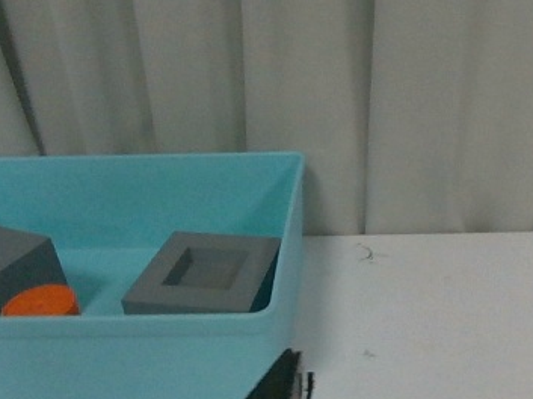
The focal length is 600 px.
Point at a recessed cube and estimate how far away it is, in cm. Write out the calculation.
Location: (203, 272)
Endpoints: (142, 272), (274, 272)
Size in the image = 274 - 142 = 132 px
Actual size ~ 9.4 cm
Depth = focal length * actual size / size in the image = 600 * 9.4 / 132 = 42.7 cm
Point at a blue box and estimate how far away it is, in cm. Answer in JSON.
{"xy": [103, 366], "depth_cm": 38.1}
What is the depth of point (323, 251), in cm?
59.8
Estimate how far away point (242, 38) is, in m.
0.517
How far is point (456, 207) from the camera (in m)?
0.613
